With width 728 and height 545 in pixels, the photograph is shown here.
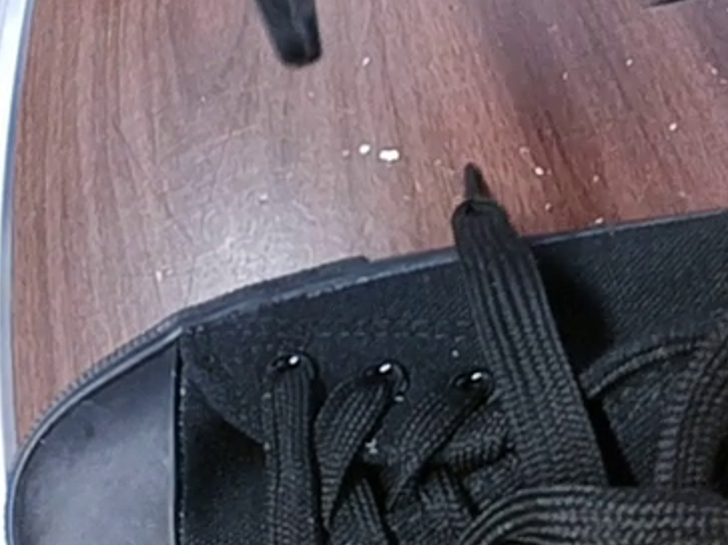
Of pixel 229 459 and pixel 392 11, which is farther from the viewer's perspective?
pixel 392 11

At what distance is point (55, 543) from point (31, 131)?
0.514ft

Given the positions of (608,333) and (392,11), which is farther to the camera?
(392,11)

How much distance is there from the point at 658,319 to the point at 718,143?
72 millimetres

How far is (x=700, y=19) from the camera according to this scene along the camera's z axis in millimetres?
163

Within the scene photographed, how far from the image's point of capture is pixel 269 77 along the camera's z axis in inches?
7.65

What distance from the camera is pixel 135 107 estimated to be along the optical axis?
206mm

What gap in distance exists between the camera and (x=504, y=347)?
9.8 centimetres

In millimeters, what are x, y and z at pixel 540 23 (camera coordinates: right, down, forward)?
(48, -69, 176)

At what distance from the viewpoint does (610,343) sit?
0.105 metres

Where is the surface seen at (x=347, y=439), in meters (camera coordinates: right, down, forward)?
(-0.003, 0.027, 0.107)

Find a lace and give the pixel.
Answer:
(626, 535)

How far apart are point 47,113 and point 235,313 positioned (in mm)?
139

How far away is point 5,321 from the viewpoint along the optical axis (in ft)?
0.633

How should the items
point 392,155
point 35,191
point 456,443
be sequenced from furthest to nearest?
1. point 35,191
2. point 392,155
3. point 456,443

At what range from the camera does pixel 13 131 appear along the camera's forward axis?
0.724 feet

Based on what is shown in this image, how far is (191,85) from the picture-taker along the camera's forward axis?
0.662ft

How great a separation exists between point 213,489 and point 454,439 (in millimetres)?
42
